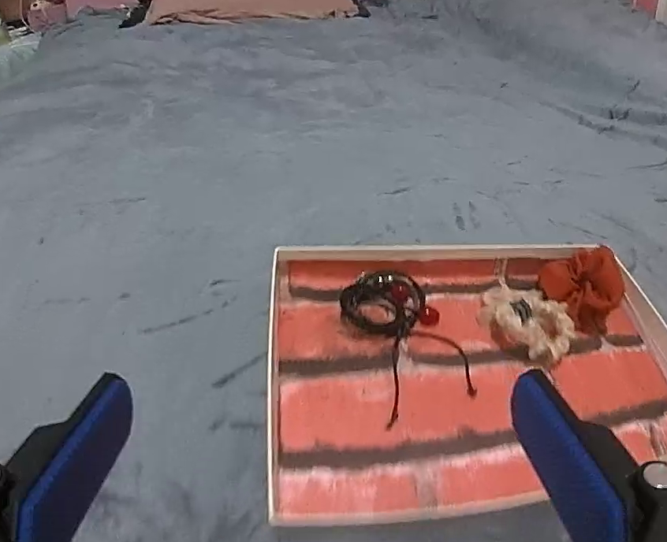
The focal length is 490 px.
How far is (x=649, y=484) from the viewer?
6.6 cm

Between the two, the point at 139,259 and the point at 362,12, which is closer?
the point at 139,259

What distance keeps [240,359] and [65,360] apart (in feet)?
0.465

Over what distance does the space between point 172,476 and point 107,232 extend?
0.948 ft

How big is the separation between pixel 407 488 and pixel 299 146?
47.0 cm

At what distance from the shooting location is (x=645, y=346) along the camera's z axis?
1.219 ft

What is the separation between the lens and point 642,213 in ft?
1.777

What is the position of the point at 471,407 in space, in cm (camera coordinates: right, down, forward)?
(9.9, 9.9, 32.9)

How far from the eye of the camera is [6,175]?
552mm

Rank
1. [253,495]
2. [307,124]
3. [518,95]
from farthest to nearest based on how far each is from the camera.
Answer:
[518,95] > [307,124] > [253,495]

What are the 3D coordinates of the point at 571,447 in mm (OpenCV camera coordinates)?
(46, 35, 83)

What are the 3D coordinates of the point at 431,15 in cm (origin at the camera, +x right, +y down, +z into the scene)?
(32.4, -81.9, 139.3)

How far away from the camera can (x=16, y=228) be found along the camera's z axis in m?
0.465

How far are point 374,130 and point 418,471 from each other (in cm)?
51.4

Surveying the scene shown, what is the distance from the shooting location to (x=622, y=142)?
0.685 m

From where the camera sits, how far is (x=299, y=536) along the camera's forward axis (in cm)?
25.1

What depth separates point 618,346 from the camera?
0.373 m

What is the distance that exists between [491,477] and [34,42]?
70.88 inches

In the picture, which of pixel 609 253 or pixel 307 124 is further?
pixel 307 124

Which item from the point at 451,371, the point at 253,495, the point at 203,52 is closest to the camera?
the point at 253,495

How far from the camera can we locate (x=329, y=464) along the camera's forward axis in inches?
11.47

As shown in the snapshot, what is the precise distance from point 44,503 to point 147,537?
21.9 cm

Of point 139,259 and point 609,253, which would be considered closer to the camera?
point 609,253
